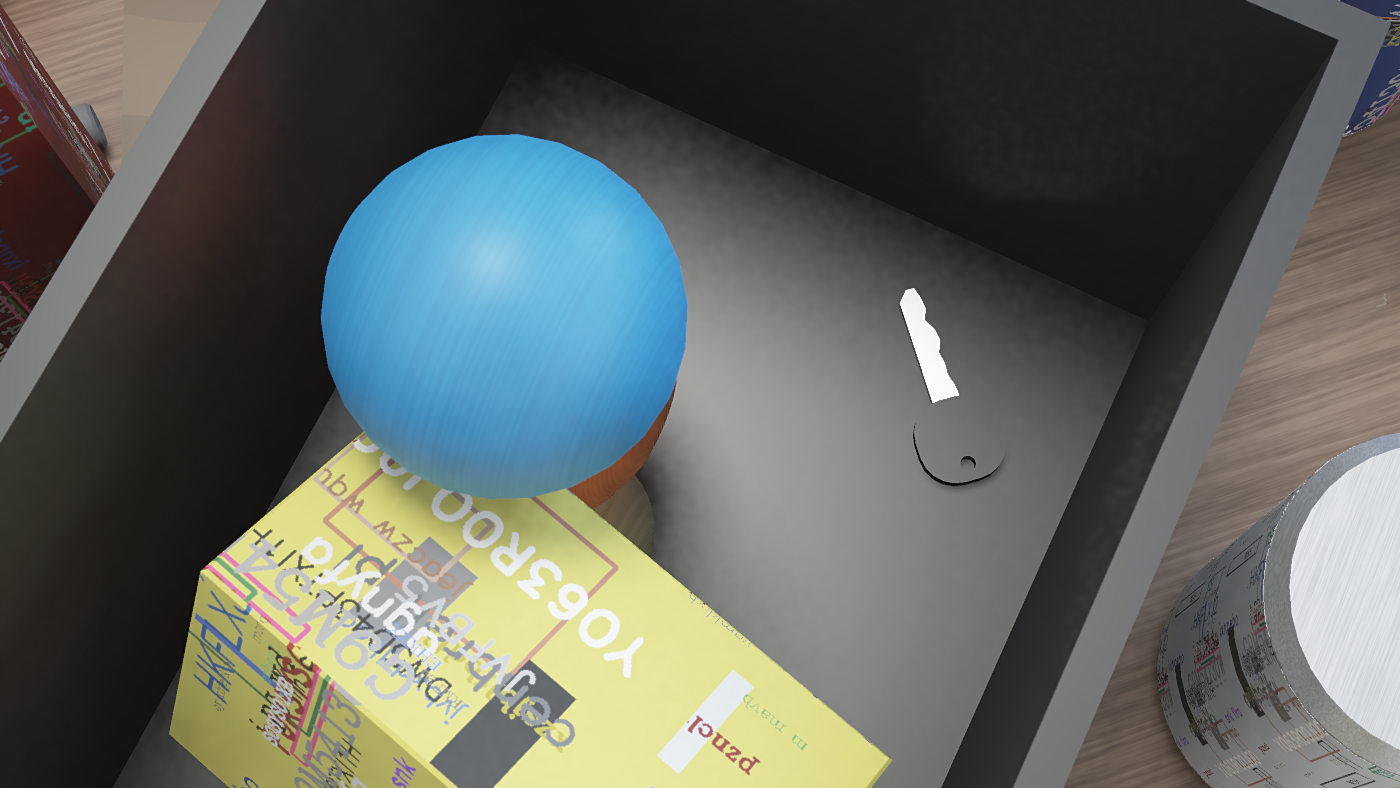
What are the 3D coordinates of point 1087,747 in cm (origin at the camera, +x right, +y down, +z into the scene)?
(9.7, 8.9, 52.2)

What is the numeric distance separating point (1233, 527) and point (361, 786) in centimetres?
25.0

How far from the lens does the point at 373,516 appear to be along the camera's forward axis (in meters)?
0.399

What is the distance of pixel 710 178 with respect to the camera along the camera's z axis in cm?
56.0

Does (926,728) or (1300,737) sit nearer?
(1300,737)

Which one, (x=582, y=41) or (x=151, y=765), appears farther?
(x=582, y=41)

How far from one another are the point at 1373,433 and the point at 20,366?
0.346 meters

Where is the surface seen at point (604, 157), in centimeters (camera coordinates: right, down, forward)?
(-2.6, -6.4, 56.2)

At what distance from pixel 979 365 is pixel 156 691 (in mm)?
226

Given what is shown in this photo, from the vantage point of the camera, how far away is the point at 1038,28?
437 millimetres

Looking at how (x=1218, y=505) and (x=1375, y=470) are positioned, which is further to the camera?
(x=1218, y=505)

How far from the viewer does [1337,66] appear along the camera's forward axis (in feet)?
1.272

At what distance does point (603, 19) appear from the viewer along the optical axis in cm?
53.4

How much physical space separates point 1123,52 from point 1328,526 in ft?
0.349

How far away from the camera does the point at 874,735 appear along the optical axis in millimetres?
518

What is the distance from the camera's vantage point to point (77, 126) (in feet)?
1.686

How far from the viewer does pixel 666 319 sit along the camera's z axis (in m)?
0.376
